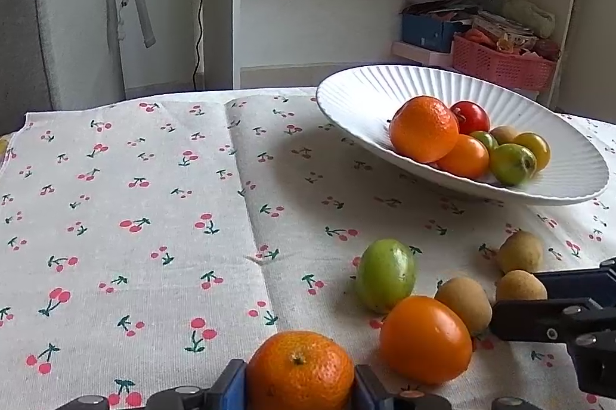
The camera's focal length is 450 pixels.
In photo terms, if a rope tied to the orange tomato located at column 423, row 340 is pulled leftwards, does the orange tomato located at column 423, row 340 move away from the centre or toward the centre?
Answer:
Toward the centre.
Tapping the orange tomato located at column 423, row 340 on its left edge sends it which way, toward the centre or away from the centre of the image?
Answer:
Away from the centre.
